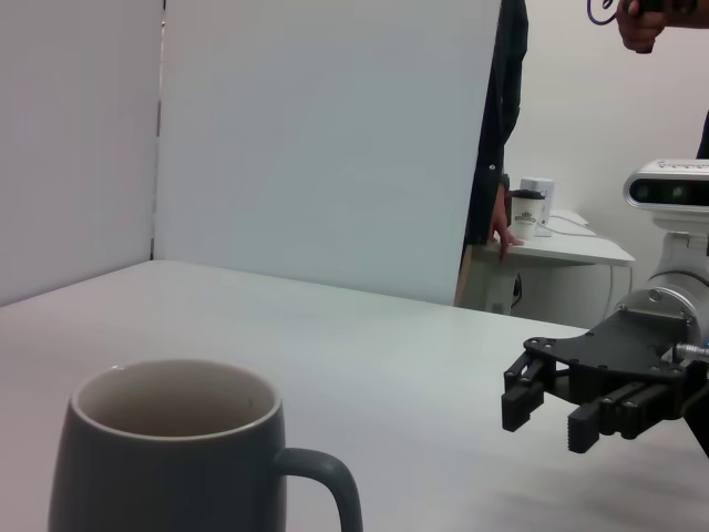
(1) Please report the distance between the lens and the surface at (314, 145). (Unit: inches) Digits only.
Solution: 31.0
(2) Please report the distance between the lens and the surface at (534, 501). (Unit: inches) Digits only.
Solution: 15.0
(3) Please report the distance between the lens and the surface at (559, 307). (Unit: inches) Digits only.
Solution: 70.0
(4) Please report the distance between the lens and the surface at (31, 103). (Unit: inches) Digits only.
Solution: 24.4
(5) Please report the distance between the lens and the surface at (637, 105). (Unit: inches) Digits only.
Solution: 68.0
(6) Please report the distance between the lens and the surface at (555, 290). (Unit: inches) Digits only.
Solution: 69.7
